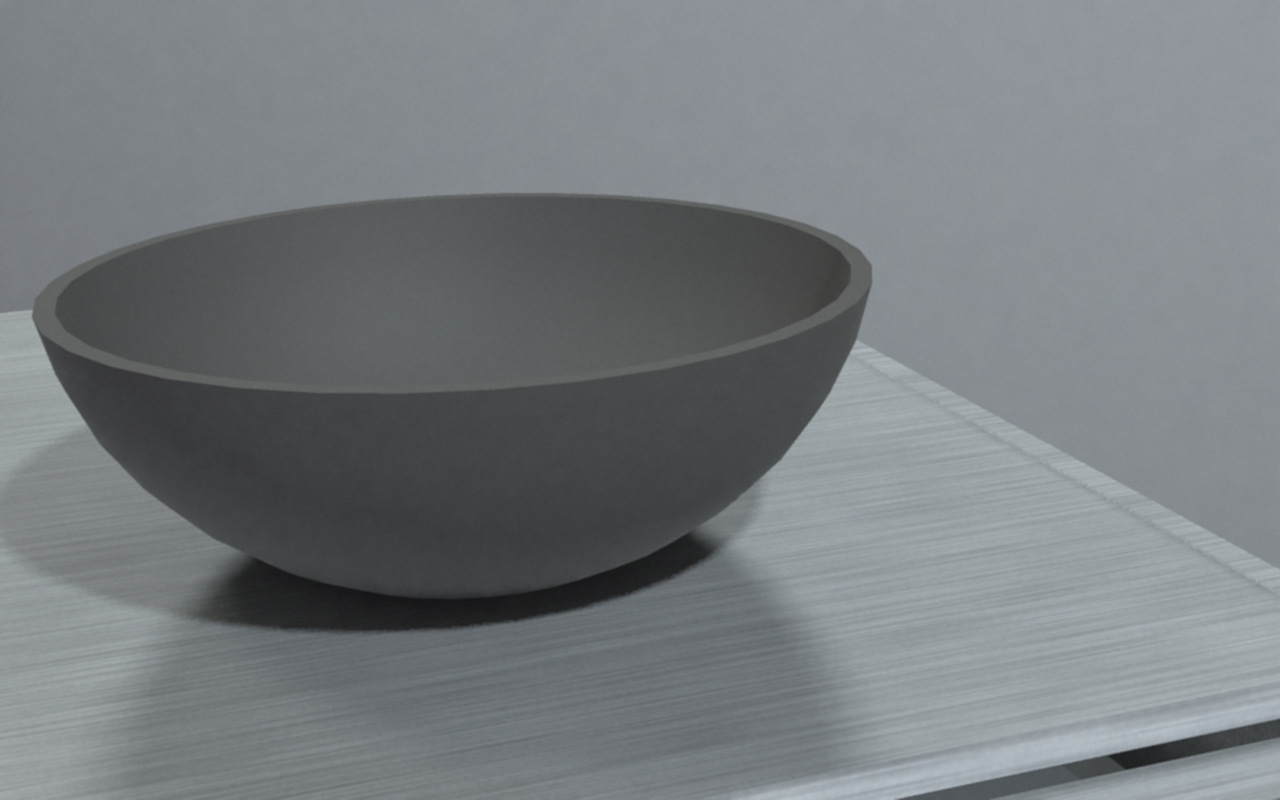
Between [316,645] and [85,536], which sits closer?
[316,645]

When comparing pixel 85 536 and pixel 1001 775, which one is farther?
pixel 85 536

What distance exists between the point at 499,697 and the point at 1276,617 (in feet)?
0.335

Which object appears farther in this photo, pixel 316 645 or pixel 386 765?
pixel 316 645

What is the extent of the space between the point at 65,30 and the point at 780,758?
126.69 inches

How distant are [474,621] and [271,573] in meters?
0.036

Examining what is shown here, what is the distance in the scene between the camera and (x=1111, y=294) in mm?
2614

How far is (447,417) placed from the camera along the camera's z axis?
23.2 cm

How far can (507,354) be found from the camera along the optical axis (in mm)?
336

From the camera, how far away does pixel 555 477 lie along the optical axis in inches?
9.46

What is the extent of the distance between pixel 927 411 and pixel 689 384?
0.385 feet

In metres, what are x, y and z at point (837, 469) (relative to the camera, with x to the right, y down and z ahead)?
(0.032, 0.011, 0.321)

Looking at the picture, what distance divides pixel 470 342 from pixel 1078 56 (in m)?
2.327

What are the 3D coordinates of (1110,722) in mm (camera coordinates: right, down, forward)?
(55, 38, 235)

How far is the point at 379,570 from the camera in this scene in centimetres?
25.5

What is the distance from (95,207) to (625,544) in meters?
3.199

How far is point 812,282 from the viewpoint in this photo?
0.995 ft

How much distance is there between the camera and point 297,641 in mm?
261

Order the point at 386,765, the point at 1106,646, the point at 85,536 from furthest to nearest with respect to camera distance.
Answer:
the point at 85,536
the point at 1106,646
the point at 386,765

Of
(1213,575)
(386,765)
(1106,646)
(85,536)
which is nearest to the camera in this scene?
(386,765)

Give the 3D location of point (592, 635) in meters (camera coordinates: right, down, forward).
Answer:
(-0.006, 0.031, 0.261)

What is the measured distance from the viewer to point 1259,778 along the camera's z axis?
234 millimetres

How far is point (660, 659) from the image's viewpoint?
253 mm
